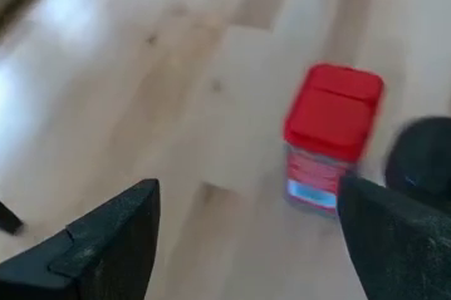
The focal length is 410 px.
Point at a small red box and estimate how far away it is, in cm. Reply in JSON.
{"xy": [334, 108], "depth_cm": 23.1}
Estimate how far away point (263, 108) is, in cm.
34.5
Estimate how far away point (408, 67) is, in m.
0.352
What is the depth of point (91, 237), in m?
0.072
